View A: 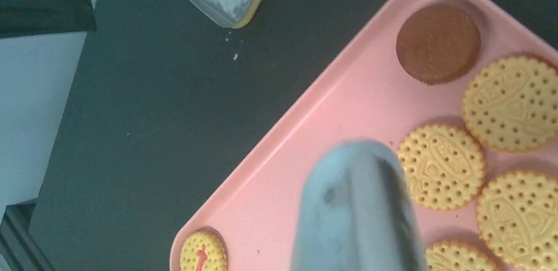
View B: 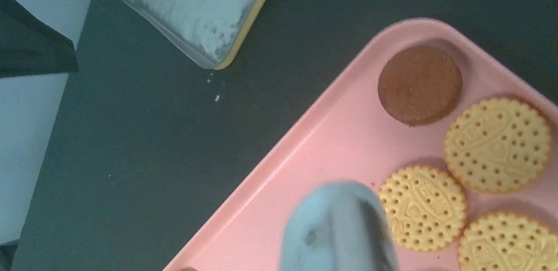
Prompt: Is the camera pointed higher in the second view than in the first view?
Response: yes

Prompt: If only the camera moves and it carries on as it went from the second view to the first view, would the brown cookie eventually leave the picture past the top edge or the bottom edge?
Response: the top edge

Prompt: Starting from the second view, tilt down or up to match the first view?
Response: down

